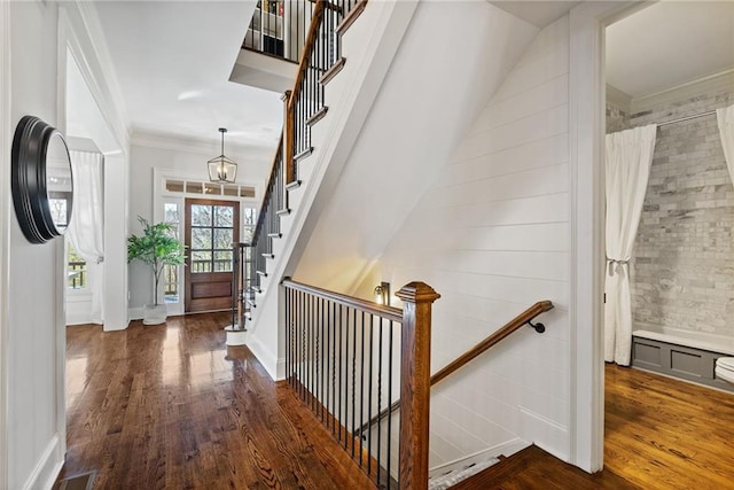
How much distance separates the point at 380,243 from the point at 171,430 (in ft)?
7.07

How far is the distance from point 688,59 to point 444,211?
260cm

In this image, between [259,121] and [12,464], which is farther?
[259,121]

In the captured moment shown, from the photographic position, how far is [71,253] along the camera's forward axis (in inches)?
204

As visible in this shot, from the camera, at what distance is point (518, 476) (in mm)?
1759

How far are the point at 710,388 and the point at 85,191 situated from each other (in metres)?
7.50

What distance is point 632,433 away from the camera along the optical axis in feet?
7.27

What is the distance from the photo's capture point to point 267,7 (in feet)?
13.2

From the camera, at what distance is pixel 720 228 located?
318 centimetres

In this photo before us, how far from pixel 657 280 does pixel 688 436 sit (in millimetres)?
1943

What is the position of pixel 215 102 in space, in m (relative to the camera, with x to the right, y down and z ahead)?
(-1.86, -1.74, 4.19)

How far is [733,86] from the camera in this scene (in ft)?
10.2

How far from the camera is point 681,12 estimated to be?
239 centimetres

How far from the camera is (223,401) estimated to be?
2629 mm

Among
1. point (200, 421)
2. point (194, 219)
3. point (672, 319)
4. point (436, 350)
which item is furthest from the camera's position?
point (194, 219)

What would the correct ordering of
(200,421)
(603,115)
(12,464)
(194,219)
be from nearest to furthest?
(12,464) < (603,115) < (200,421) < (194,219)

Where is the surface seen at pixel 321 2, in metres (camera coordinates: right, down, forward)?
(-0.32, -1.70, 2.40)

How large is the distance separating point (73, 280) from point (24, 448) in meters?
4.81

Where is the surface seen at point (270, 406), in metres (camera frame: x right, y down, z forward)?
(-0.72, 1.21, 2.55)

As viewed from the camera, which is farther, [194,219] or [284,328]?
[194,219]

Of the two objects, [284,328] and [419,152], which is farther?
[284,328]

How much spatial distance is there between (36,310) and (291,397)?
5.62ft

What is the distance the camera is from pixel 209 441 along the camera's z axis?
2.11m
